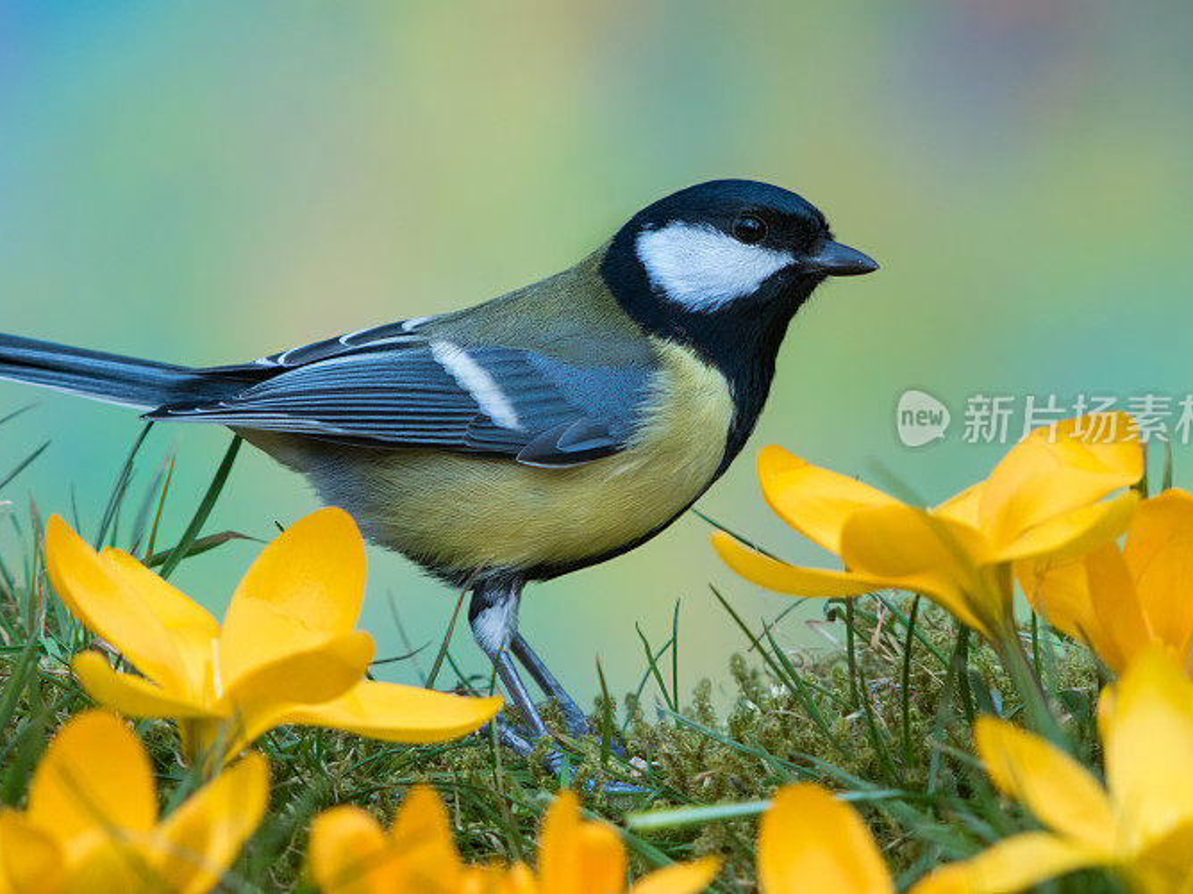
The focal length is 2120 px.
the yellow crocus flower at 249,645 depth from viewpoint (centimetres):
29
Euclidean distance the point at 1158,568 to the yellow crocus flower at 249,645 (centimetres):
12
Euclidean distance the point at 415,720 to the point at 1127,582 (centimetres):
10
the point at 350,570 observed depth (centimetres):
30
distance from camera to the point at 415,720 (centimetres):
28
the point at 1158,568 camera range (centimetres):
29
